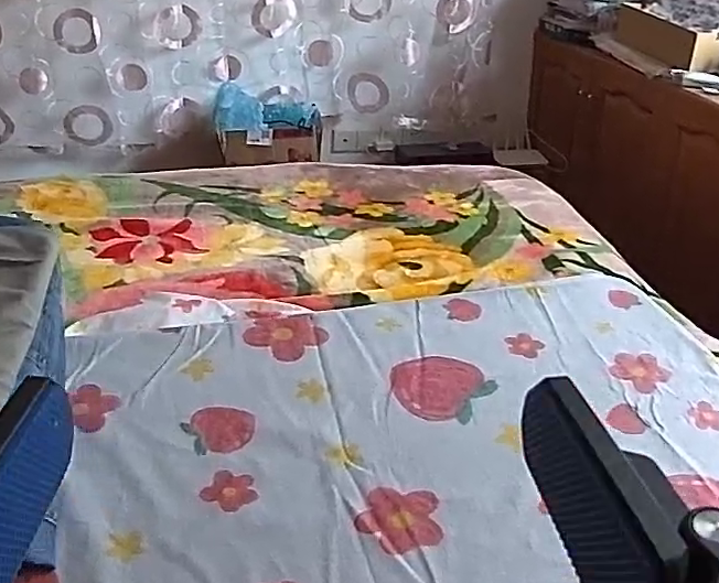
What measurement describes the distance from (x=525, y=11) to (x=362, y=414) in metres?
2.207

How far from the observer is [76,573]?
1.142 ft

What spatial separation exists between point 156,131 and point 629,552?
2286 millimetres

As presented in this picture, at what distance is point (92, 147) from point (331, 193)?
1.050 meters

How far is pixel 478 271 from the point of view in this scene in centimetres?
126.8

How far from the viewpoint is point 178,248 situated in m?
1.274

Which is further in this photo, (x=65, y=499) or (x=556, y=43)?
(x=556, y=43)

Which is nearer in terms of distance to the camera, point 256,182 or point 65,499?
point 65,499

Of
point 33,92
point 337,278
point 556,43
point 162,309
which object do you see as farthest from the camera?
point 556,43

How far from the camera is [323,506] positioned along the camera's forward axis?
0.417 metres

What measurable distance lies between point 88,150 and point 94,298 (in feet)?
4.128

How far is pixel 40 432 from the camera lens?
104mm

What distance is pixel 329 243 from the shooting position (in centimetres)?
134.0

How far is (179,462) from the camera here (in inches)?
17.23

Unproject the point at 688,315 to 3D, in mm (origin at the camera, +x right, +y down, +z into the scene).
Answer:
(961, 89, 1848)

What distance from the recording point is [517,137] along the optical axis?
2.522m

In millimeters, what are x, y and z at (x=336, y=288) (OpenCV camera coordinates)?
(-39, -6, 1191)

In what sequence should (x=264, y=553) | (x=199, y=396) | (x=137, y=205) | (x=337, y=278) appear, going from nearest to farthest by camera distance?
1. (x=264, y=553)
2. (x=199, y=396)
3. (x=337, y=278)
4. (x=137, y=205)

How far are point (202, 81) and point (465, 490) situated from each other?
6.513ft

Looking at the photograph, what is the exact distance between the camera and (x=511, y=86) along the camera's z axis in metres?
2.428

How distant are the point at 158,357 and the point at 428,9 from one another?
1998 mm

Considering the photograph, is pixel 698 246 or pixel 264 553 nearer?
pixel 264 553

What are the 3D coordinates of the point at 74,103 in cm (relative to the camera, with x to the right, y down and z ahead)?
(-93.1, -60.9, 205.9)
